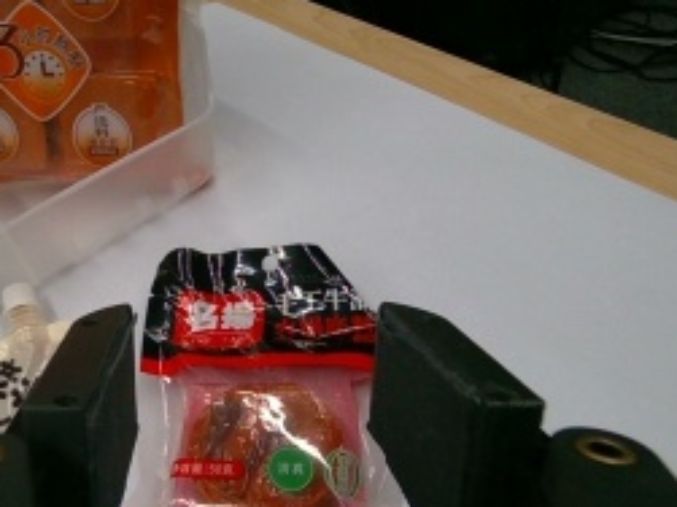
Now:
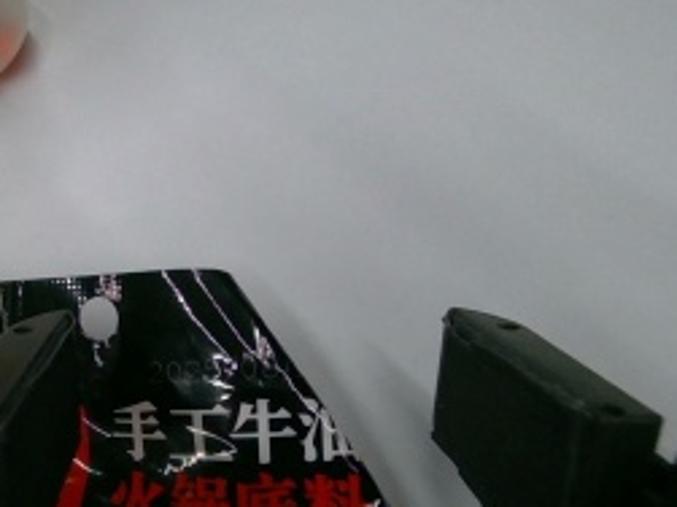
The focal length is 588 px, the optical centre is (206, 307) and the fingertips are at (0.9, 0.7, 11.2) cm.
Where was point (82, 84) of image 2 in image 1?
[237, 193]
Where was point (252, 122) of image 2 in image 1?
[320, 207]
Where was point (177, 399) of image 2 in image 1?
[301, 288]
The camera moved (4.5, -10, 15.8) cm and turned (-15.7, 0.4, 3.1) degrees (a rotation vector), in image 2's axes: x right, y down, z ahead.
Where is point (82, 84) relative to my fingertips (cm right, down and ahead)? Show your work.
In image 1: (237, 193)
Lens distortion: small
Corrected for the turn = (237, 193) rotated by (15.7, -0.4, -3.1) degrees = (224, 10)
Disparity in x = 224 - 82 = 142 px
Pixels from centre = 224 - 206 = 18 px
Depth = (focal length * move right - pixels from centre * move ahead) / disparity = (588 * 4.5 - 18 * 15.8) / 142 = (2646 - 284.4) / 142 = 2361.6 / 142 = 16.6 cm
Right of the camera = (x - centre x) * depth / focal length = (82 - 206) * 16.6 / 588 = -3.5 cm
Down from the camera = (y - centre y) * depth / focal length = (84 - 307) * 16.6 / 588 = -6.3 cm
Offset = (right, down, depth) - fingertips = (-3.5, -6.3, 16.6) - (0.9, 0.7, 11.2) = (-4.4, -7.0, 5.4) cm
Would closing now pinch that exact spot? no
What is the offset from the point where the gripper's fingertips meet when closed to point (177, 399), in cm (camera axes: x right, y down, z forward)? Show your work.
In image 1: (301, 288)
Lens distortion: small
Corrected for the turn = (301, 288) rotated by (15.7, -0.4, -3.1) degrees = (296, 116)
Disparity in y = 116 - 399 = -283 px
Pixels from centre = 116 - 307 = -191 px
Depth = (focal length * move down - pixels from centre * move ahead) / disparity = (588 * (-10) - (-191) * 15.8) / (-283) = (-5880 - (-3017.8)) / (-283) = -2862.2 / (-283) = 10.1 cm
Right of the camera = (x - centre x) * depth / focal length = (177 - 206) * 10.1 / 588 = -0.5 cm
Down from the camera = (y - centre y) * depth / focal length = (399 - 307) * 10.1 / 588 = 1.6 cm
Offset = (right, down, depth) - fingertips = (-0.5, 1.6, 10.1) - (0.9, 0.7, 11.2) = (-1.4, 0.9, -1.1) cm
Would closing now pinch that exact spot? yes
